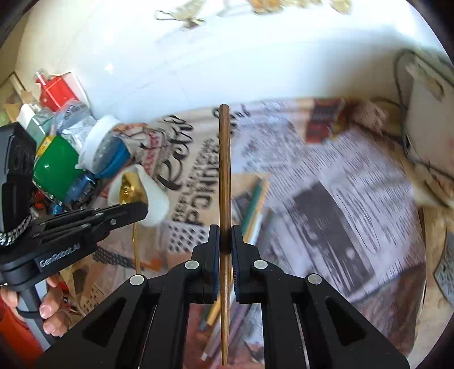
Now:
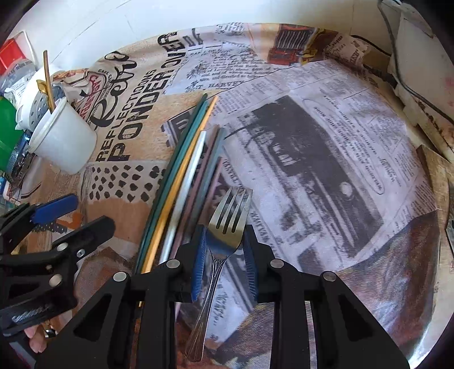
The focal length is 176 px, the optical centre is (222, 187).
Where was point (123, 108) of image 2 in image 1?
[190, 176]
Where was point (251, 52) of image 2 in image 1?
[291, 128]
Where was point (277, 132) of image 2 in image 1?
[308, 215]
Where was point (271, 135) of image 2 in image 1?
[304, 217]
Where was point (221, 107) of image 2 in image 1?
[271, 192]
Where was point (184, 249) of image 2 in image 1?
on the gripper
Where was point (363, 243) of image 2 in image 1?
[357, 288]
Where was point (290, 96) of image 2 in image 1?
[320, 181]
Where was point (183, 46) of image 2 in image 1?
[235, 118]
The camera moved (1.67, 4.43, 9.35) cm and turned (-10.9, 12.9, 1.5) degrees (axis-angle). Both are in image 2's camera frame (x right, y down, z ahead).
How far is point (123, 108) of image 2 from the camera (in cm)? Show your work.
In image 1: (190, 176)
Lens distortion: too large to triangulate
Estimated depth ≈ 23.3 cm
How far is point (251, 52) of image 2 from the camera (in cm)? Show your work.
In image 1: (291, 128)
Lens distortion: too large to triangulate
Estimated depth ≈ 23.6 cm
